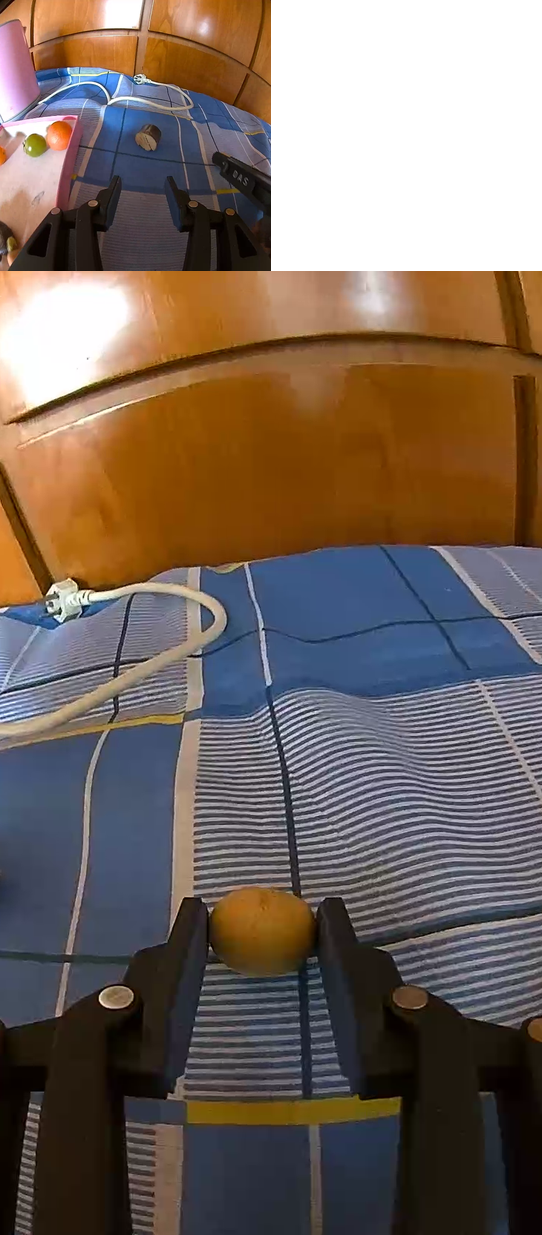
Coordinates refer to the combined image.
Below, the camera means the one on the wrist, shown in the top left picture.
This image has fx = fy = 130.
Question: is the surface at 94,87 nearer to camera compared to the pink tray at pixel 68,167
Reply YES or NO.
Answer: NO

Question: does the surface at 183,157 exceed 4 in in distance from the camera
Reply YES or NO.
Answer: YES

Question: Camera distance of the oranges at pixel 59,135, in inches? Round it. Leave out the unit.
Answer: 5

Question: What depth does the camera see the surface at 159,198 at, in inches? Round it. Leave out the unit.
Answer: 5

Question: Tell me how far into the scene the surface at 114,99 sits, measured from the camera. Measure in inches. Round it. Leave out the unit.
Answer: 8

